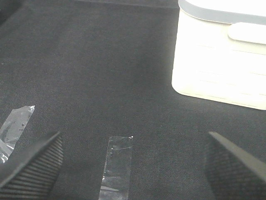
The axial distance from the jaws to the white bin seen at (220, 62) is 24.1 cm.
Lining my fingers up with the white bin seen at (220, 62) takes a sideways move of 15.1 cm to the right.
